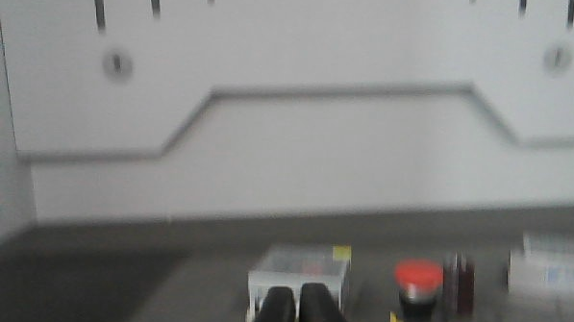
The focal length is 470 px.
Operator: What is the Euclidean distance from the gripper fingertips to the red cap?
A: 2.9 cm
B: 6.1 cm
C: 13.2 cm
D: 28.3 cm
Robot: D
